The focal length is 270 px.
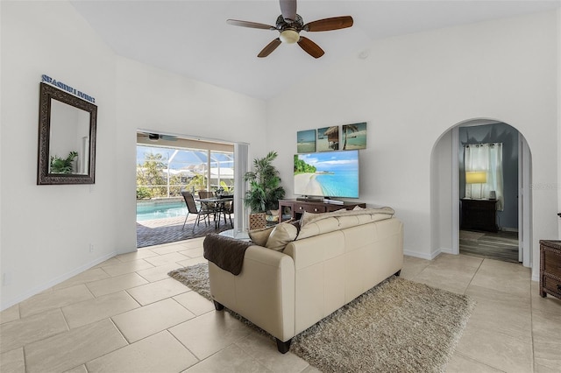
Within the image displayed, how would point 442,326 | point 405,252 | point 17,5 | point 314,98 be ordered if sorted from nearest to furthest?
1. point 442,326
2. point 17,5
3. point 405,252
4. point 314,98

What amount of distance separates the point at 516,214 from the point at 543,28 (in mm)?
4228

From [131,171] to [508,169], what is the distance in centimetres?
764

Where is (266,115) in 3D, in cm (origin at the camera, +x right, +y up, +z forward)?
(-33, 172, 646)

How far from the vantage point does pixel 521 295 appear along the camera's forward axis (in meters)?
2.76

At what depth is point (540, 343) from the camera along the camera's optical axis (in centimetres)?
195

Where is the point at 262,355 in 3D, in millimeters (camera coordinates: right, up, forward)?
(-122, -1143, 1817)

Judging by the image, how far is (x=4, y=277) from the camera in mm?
2488

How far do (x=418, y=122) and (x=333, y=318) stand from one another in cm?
323

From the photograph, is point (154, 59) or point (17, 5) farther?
point (154, 59)

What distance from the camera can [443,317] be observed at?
2.29 metres

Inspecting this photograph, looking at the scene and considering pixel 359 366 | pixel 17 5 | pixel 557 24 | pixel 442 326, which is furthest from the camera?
pixel 557 24

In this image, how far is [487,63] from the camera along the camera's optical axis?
11.5ft

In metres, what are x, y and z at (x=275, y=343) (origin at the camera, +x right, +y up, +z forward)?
(-0.03, -1.14, 1.95)

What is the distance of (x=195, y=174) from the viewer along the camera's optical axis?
12.3 m

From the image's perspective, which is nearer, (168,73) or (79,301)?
(79,301)

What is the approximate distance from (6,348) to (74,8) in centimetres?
360

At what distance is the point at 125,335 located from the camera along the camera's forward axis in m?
2.06

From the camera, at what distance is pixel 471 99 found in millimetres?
3641

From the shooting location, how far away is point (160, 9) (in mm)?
3316

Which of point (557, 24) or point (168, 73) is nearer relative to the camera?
point (557, 24)

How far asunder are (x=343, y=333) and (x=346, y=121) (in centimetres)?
377

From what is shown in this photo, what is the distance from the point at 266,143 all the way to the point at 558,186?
498 centimetres
